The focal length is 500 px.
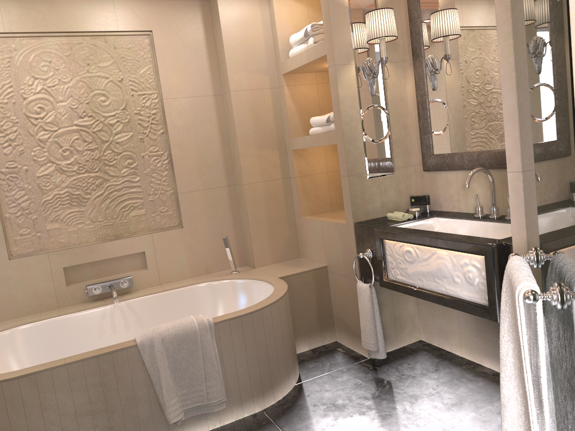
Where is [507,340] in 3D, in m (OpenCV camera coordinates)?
(0.60, 0.34, 1.35)

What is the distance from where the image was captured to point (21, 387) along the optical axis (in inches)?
83.0

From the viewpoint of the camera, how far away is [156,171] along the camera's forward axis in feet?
11.0

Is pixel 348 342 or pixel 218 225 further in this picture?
pixel 218 225

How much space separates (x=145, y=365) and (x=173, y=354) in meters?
0.14

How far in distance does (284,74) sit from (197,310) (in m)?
1.71

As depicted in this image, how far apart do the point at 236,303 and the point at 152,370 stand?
105 centimetres

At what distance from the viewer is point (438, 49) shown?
2.76 m

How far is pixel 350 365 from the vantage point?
302 cm

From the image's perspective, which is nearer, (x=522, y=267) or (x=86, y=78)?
(x=522, y=267)

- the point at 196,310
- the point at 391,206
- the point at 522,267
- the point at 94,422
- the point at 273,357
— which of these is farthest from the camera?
the point at 196,310

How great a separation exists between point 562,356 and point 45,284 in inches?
111

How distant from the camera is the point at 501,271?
2.00m

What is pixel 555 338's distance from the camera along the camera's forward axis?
4.56ft

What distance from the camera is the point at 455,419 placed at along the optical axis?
2.31 metres

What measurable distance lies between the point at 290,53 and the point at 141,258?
5.62 ft

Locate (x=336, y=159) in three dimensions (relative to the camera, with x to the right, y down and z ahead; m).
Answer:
(0.36, -0.42, 3.68)

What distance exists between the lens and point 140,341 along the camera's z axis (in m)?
2.31

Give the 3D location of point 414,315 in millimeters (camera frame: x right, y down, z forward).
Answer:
(817, 643, 3213)

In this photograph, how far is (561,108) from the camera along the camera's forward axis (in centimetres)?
169

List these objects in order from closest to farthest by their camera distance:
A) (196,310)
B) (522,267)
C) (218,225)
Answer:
1. (522,267)
2. (196,310)
3. (218,225)

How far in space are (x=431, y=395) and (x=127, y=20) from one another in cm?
288
